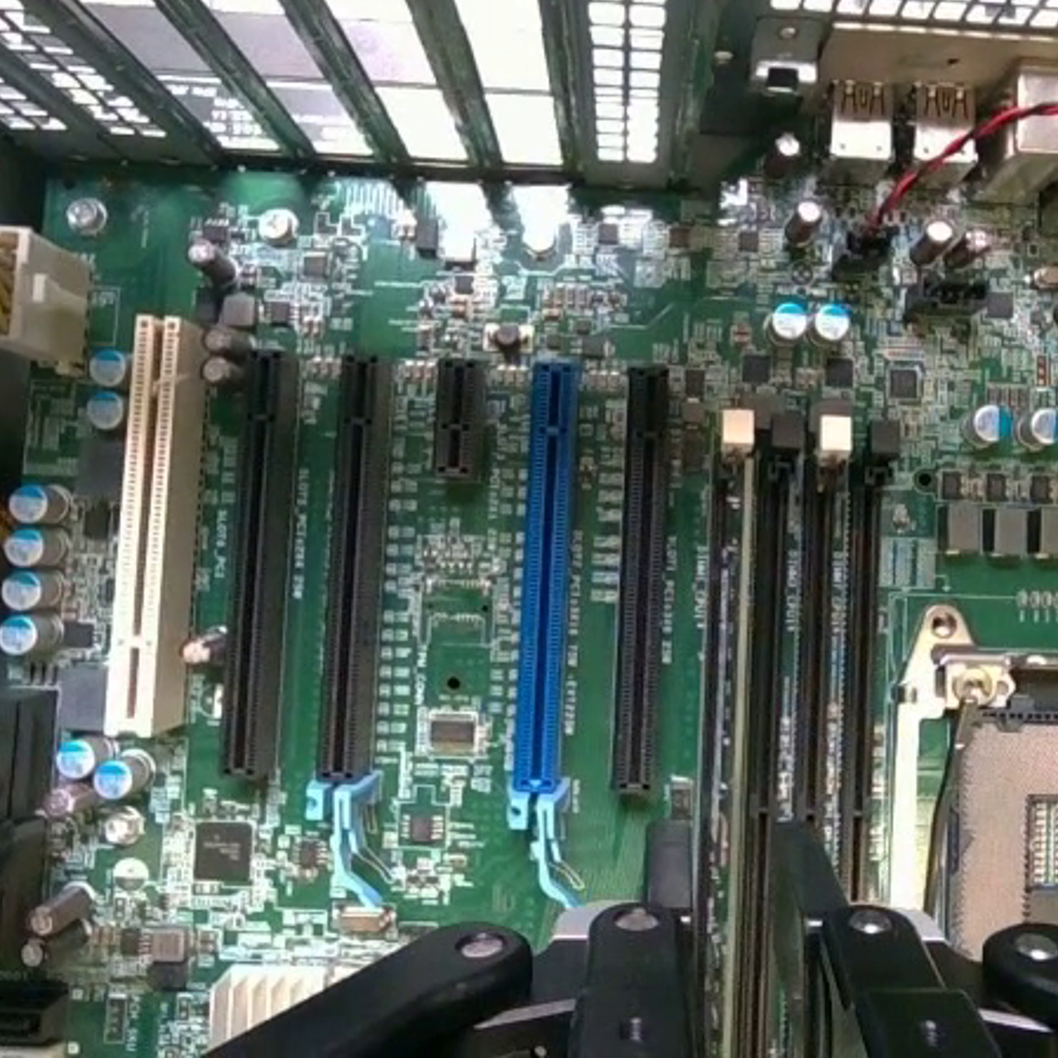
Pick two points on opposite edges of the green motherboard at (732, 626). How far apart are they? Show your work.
Physical size ≈ 17.2 cm
Edge pixels: (727, 191), (736, 968)
Size in the image = √((736 − 727)² + (968 − 191)²) = 777 px
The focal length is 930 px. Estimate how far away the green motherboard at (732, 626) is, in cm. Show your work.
Distance from the camera = focal length × physical size / size in the image = 930 × 17.2 / 777 = 20.6 cm
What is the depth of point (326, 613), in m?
0.197
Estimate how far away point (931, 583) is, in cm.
20.7
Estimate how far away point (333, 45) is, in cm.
15.7
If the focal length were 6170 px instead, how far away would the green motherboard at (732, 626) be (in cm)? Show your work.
Distance from the camera = focal length × physical size / size in the image = 6170 × 17.2 / 777 = 136.6 cm
